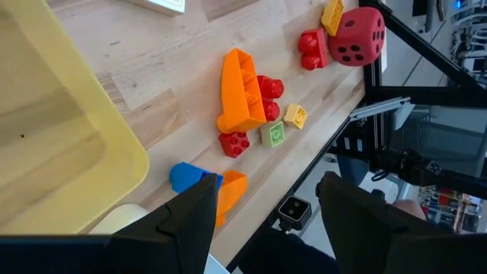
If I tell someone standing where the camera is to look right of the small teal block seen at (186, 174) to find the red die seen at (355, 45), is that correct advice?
yes
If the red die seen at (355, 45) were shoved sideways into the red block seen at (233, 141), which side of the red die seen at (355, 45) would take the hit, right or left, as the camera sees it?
left
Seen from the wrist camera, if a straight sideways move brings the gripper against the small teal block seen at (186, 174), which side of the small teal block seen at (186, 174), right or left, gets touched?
right
